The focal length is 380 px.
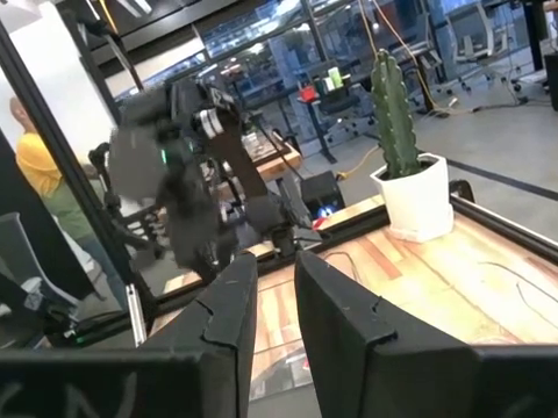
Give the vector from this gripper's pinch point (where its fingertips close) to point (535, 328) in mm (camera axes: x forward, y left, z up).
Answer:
(399, -324, -135)

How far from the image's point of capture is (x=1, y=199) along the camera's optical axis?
2.82 meters

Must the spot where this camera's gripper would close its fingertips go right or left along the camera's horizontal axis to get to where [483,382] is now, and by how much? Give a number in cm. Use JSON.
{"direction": "right", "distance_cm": 1.9}

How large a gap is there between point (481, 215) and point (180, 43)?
15.674 ft

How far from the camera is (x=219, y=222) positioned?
422 mm

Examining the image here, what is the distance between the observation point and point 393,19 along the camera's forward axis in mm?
4683

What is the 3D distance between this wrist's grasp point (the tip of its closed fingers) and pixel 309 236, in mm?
801

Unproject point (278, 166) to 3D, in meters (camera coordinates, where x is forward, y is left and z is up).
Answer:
(1.877, 0.007, 0.210)

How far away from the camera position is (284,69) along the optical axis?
188.07 inches

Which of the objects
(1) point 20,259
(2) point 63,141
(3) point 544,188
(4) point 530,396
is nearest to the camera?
(4) point 530,396

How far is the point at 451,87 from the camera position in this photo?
4920 mm

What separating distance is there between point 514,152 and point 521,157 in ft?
0.41

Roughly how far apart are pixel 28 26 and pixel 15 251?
2.67 m

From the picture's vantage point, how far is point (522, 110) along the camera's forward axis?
360.5cm

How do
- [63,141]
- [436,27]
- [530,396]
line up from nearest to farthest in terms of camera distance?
[530,396] < [63,141] < [436,27]

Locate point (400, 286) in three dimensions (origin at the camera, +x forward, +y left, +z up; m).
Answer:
(0.680, -0.210, -0.134)

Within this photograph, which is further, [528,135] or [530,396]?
[528,135]

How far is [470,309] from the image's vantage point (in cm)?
57.5

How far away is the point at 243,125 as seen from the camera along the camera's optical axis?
71.9 centimetres

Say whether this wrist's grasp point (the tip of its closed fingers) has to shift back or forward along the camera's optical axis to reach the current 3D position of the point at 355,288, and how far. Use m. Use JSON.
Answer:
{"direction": "back", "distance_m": 0.028}

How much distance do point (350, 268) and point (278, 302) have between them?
161 millimetres

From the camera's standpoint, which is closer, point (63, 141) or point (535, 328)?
point (535, 328)

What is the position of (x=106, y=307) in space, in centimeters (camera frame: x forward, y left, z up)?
(306.5, 145.1, -82.5)

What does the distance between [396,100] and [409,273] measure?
31.4 centimetres

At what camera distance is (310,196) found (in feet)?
7.62

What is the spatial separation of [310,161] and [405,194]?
3.89m
